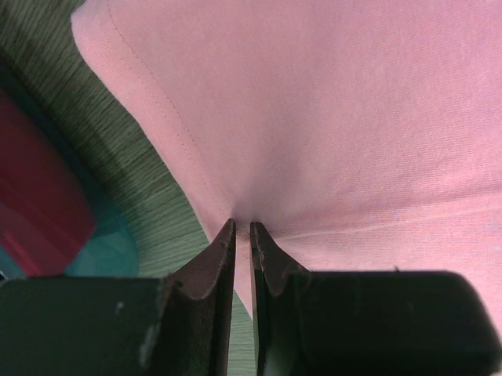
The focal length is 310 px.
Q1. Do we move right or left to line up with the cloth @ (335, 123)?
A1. right

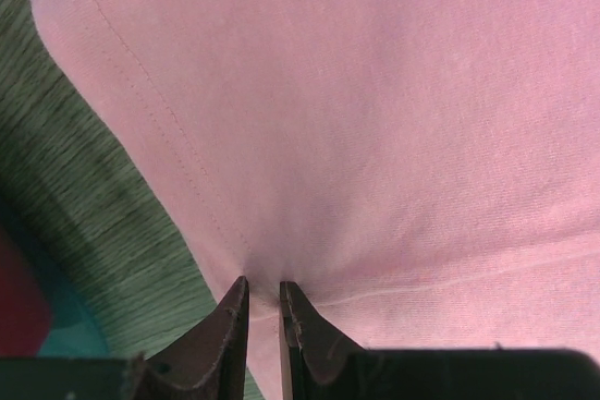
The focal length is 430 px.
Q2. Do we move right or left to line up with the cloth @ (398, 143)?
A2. right

